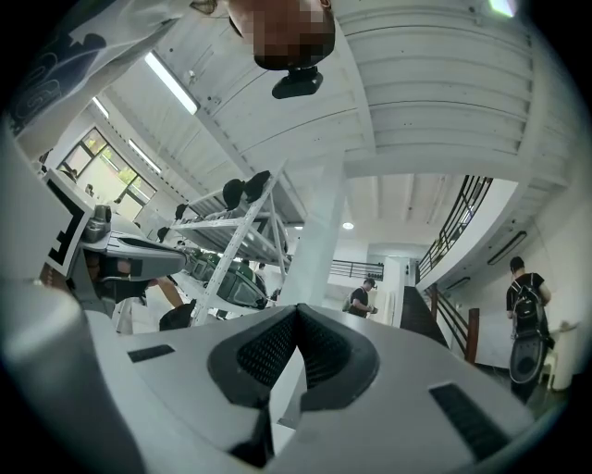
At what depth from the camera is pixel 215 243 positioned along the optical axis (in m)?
1.309

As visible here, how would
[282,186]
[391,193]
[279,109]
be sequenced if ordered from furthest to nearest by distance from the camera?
[391,193]
[279,109]
[282,186]

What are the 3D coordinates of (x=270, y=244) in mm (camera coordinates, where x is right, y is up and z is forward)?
(-171, -42, 854)

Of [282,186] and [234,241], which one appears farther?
[282,186]

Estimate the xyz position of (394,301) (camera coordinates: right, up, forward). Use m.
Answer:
(1.496, -0.984, 1.811)

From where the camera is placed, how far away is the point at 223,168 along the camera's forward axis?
6.560 feet

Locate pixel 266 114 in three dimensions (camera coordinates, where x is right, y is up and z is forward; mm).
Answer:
(-328, 1294, 1160)

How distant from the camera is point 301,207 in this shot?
3.593 ft

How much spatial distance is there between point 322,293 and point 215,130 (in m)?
2.159

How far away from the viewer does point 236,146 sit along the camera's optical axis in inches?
63.27

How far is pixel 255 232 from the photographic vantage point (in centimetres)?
75.3

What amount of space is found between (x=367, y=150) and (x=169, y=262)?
1573 millimetres

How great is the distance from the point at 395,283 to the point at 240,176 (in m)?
2.953

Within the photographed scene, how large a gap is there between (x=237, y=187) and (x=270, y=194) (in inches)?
10.59

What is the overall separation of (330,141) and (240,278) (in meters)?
1.503

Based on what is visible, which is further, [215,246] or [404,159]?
[215,246]

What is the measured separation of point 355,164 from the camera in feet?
4.014

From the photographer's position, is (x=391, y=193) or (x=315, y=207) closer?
(x=315, y=207)

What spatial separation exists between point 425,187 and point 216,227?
4.510 metres

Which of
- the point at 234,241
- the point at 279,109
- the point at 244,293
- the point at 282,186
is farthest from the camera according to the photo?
the point at 279,109

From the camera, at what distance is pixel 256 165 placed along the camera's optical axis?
6.002 feet

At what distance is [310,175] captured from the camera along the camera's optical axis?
1757mm

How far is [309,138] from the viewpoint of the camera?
131.2cm
